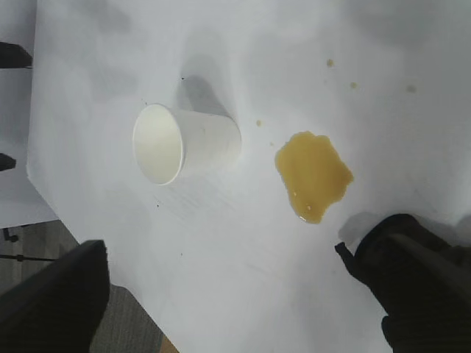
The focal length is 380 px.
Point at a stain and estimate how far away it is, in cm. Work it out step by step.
Pixel: (316, 176)
Endpoints: (289, 141), (331, 204)
Size in pixels = √((331 − 289)² + (204 − 141)²) = 76 px
Physical size ≈ 6.3 cm
Depth = focal length × physical size ÷ size in pixels = 380 × 6.3 ÷ 76 = 31.5 cm
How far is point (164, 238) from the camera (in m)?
0.451
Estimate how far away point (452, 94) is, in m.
0.235
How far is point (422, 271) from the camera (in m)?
0.089
